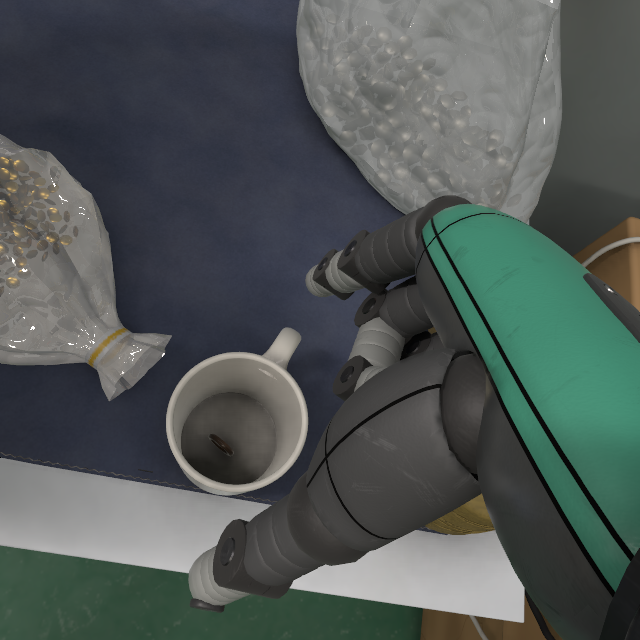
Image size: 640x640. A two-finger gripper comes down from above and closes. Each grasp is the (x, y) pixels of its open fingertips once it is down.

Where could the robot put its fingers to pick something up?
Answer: [[94, 337], [128, 366]]

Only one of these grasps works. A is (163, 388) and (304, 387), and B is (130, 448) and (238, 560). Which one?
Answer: A

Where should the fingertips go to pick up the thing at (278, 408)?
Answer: [[178, 403], [276, 481]]

